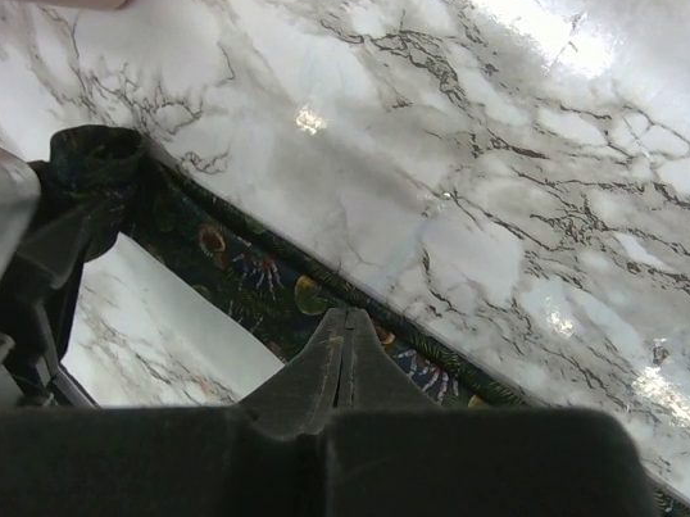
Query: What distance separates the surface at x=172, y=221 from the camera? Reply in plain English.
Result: 258 millimeters, roughly.
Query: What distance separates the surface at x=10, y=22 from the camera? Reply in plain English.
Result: 296 millimeters, roughly.
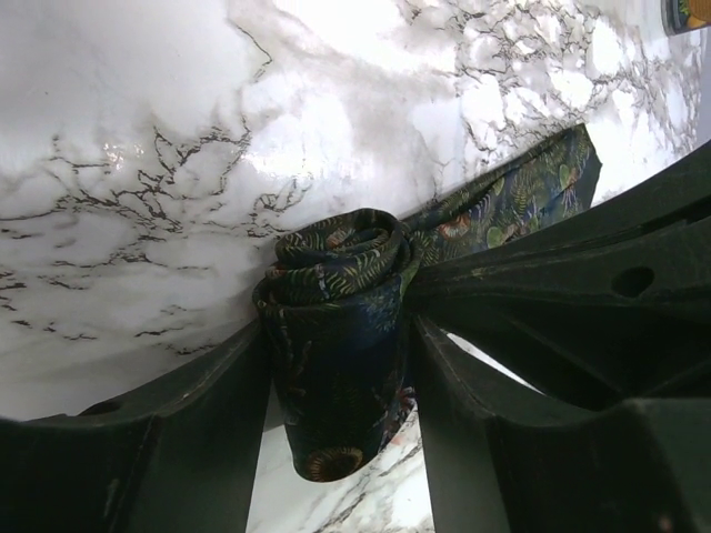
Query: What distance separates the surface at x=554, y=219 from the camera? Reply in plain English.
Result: 292 millimeters, roughly.
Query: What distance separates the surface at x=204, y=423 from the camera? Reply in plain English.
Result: 65 millimeters, roughly.
